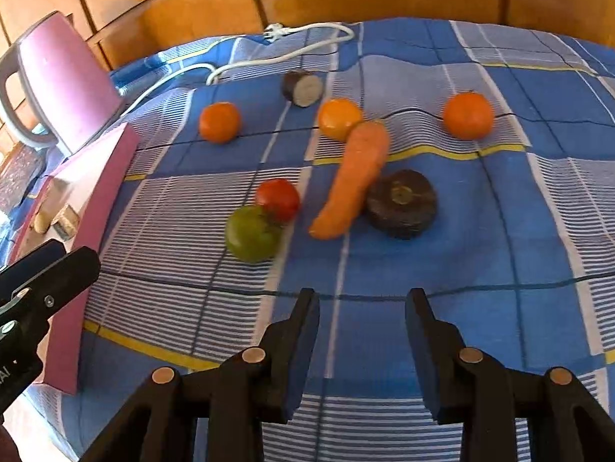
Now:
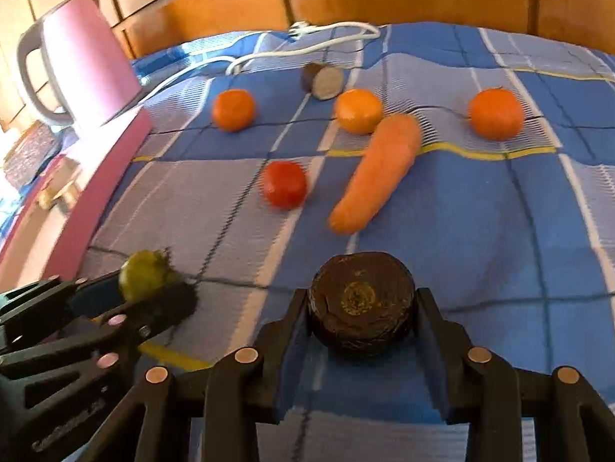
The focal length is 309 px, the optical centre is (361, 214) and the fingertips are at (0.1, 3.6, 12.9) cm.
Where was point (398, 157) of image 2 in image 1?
[370, 163]
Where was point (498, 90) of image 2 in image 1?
[469, 93]
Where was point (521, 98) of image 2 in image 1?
[492, 95]
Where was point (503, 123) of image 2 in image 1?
[474, 124]
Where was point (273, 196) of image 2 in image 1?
[268, 207]
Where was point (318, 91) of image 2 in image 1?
[298, 99]
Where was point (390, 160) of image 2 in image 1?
[363, 167]
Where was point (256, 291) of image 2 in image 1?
[260, 296]
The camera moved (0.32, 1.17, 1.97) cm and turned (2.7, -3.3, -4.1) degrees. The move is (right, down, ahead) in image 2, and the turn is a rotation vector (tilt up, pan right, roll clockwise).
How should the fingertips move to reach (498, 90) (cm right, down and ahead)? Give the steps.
In image 1: (469, 93)
Lens distortion: too large to triangulate
Depth ≈ 18.7 cm
Right of the camera ≈ 9.6 cm
Down from the camera ≈ -8.6 cm
From the fingertips = (right, down, depth) − fingertips = (9.6, -8.6, 18.7) − (0.1, 3.6, 12.9) = (9.5, -12.2, 5.8) cm
Would closing now pinch that exact spot? no
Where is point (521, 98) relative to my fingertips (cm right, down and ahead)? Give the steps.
In image 1: (492, 95)
Lens distortion: too large to triangulate
Depth ≈ 23.7 cm
Right of the camera ≈ 14.4 cm
Down from the camera ≈ -10.4 cm
From the fingertips = (right, down, depth) − fingertips = (14.4, -10.4, 23.7) − (0.1, 3.6, 12.9) = (14.3, -14.0, 10.8) cm
Would closing now pinch that exact spot? no
